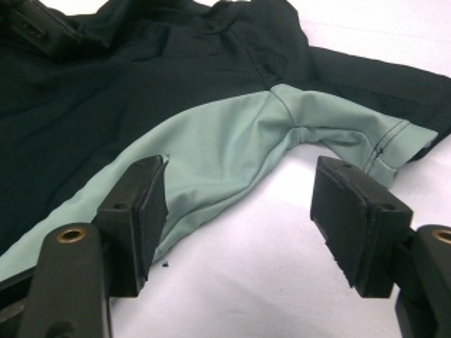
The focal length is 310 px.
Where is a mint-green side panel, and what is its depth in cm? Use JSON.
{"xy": [226, 152], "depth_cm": 17.1}
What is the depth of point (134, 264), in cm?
7.2
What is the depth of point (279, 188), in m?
0.17
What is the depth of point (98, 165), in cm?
17.2
